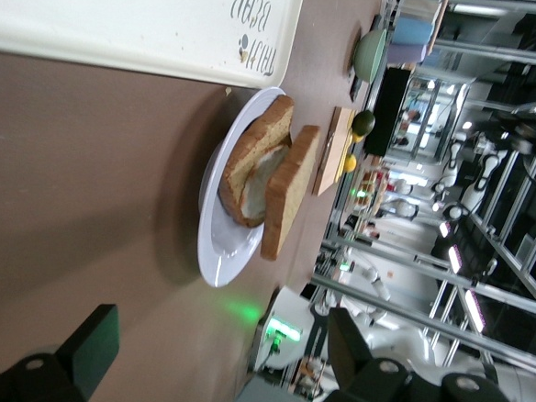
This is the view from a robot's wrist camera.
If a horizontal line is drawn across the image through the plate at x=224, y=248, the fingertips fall below it.
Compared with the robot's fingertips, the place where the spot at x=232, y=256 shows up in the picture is higher.
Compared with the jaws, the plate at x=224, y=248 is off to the left.
